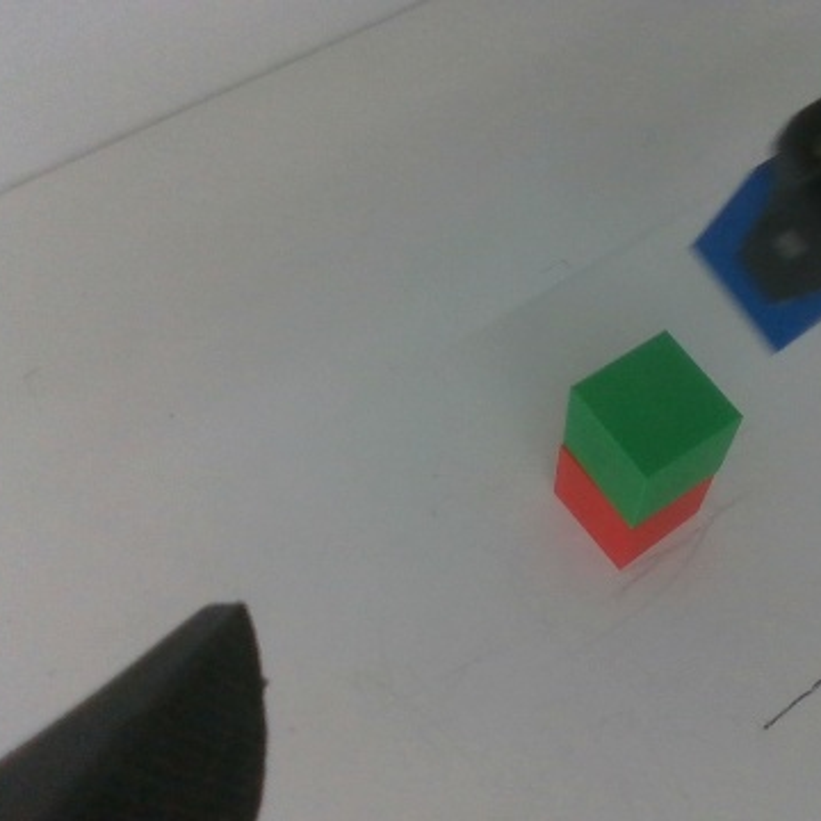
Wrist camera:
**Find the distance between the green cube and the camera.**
15.4 inches.

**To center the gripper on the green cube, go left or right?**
Right.

